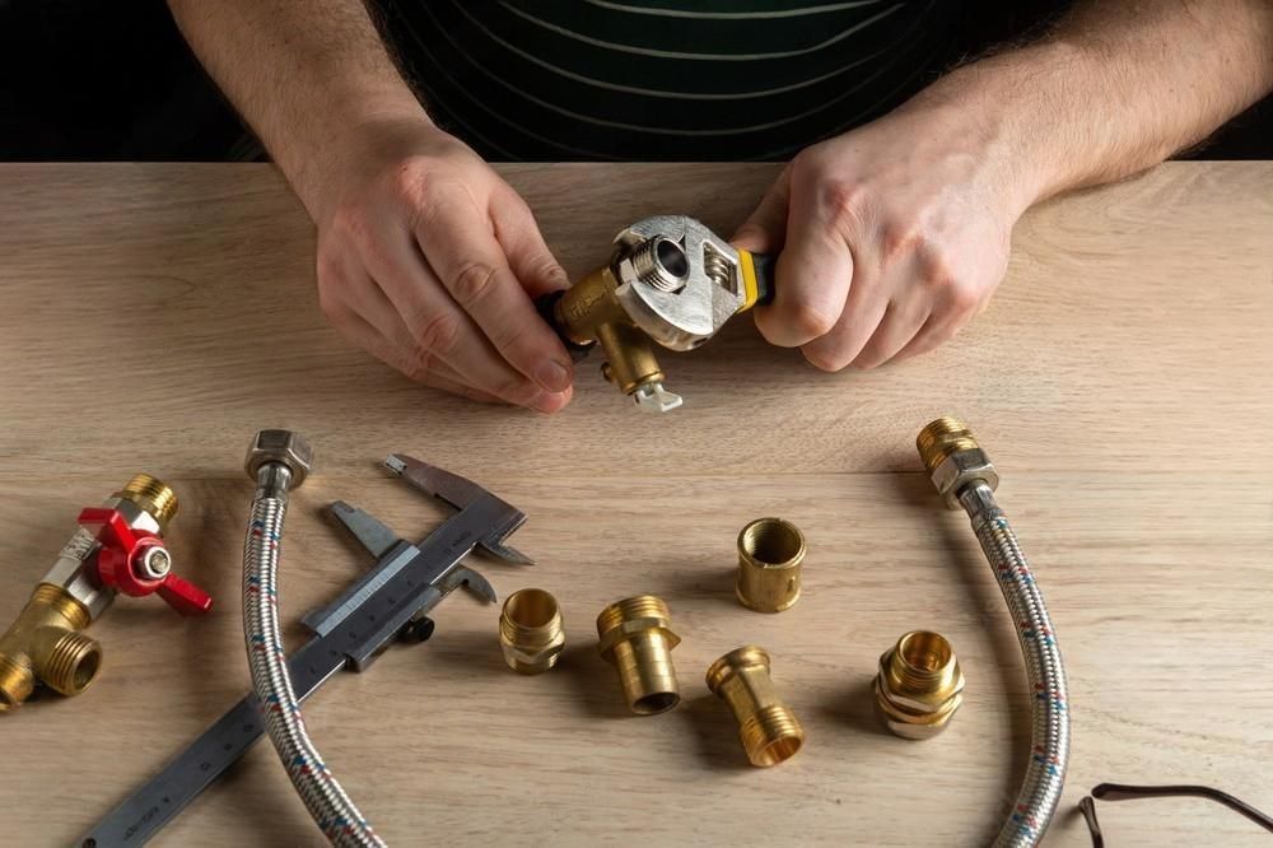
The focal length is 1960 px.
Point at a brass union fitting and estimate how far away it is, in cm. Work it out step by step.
Position in the image: (756, 706)
Opposite edges: (730, 652), (783, 759)
Span in pixels = √((783 - 730)² + (759 - 652)²) = 119 px
Real span ≈ 4.4 cm
Distance from the camera = focal length × real span / span in pixels = 1960 × 4.4 / 119 = 72.5 cm
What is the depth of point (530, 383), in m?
0.818
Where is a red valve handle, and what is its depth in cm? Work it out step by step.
Position in the image: (131, 559)
Opposite edges: (79, 515), (200, 614)
Span in pixels = √((200 - 79)² + (614 - 515)²) = 156 px
Real span ≈ 6.1 cm
Distance from the camera = focal length × real span / span in pixels = 1960 × 6.1 / 156 = 76.6 cm
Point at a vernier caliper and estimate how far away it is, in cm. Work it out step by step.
Position in the image: (340, 633)
Opposite edges: (96, 847), (493, 495)
Span in pixels = √((493 - 96)² + (847 - 495)²) = 531 px
Real span ≈ 20.7 cm
Distance from the camera = focal length × real span / span in pixels = 1960 × 20.7 / 531 = 76.4 cm
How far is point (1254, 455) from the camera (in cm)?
82.7
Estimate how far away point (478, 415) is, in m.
0.842
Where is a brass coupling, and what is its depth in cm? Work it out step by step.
Position in the image: (640, 652)
Opposite edges: (626, 599), (657, 712)
Span in pixels = √((657 - 626)² + (712 - 599)²) = 117 px
Real span ≈ 4.4 cm
Distance from the camera = focal length × real span / span in pixels = 1960 × 4.4 / 117 = 73.7 cm
